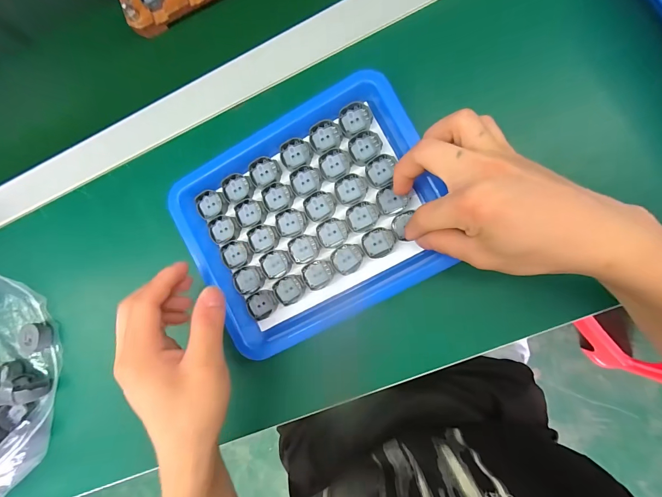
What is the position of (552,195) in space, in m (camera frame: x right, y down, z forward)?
(0.126, -0.031, 0.180)

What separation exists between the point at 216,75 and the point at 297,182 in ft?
0.438

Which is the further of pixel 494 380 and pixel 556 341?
pixel 556 341

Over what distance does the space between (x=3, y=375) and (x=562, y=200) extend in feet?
1.688

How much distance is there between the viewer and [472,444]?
325mm

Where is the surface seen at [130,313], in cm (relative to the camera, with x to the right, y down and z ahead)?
(-13.6, 4.4, 21.4)

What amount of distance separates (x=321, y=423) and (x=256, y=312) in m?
0.185

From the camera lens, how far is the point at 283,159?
0.926ft

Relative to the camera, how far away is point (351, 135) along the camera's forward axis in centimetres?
27.3

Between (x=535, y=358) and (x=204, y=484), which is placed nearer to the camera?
(x=204, y=484)

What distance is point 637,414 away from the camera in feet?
2.920

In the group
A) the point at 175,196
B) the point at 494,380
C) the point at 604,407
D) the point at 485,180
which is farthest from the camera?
the point at 604,407

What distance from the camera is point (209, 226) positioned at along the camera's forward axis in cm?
29.2

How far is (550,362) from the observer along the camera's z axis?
91.6 cm

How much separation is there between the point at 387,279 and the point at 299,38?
0.234m

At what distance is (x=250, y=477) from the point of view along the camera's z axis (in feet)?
3.411

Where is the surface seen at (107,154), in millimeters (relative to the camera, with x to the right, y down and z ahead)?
(-230, -97, 323)

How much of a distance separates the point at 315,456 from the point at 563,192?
364 mm

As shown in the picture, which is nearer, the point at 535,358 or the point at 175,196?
the point at 175,196

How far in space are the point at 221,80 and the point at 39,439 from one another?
39.6 cm

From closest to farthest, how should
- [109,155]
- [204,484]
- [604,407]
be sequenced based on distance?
1. [204,484]
2. [109,155]
3. [604,407]

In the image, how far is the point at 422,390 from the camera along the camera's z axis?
0.374 m

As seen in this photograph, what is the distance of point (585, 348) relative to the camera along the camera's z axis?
35.33 inches
